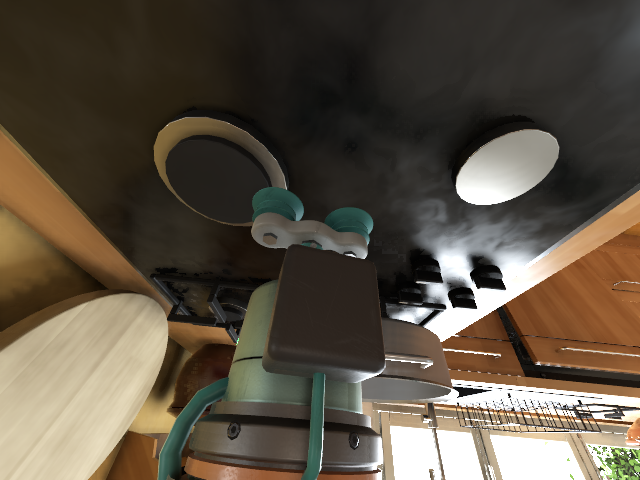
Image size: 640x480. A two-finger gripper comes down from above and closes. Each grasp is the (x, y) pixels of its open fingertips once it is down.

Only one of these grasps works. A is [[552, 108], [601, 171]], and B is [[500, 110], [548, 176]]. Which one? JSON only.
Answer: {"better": "B", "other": "slips"}

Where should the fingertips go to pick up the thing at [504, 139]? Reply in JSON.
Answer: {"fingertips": [[444, 197], [570, 120]]}

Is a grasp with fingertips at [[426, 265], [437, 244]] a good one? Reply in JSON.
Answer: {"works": false, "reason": "finger_hits_object"}

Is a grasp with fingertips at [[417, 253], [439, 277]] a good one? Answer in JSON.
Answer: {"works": true}

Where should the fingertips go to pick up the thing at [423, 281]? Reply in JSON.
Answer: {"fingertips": [[401, 262], [448, 272]]}

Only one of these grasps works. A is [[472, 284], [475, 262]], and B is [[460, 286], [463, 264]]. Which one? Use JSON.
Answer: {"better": "A", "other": "slips"}

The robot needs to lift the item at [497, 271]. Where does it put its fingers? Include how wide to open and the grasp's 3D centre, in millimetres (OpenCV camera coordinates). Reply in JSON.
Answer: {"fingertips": [[461, 273], [512, 274]], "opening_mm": 59, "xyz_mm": [201, 41, 282]}

